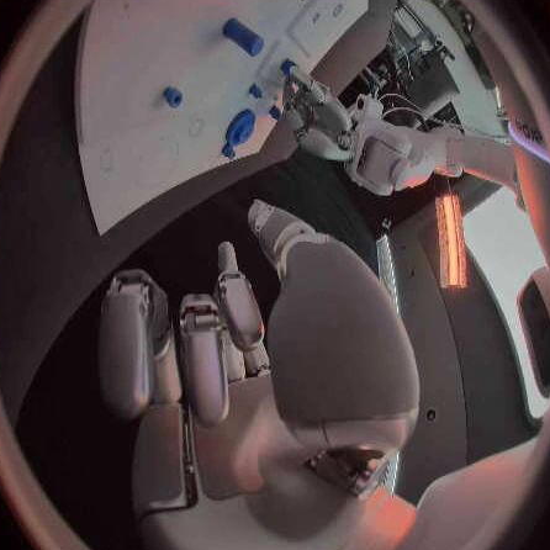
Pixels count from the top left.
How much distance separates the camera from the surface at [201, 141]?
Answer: about 19.7 cm
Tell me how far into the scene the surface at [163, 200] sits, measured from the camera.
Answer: about 23.2 cm
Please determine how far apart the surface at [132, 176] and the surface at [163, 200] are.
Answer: about 10.6 cm
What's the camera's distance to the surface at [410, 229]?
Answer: about 211.8 cm
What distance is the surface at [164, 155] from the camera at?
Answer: about 15.6 cm
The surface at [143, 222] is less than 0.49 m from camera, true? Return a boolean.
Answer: true
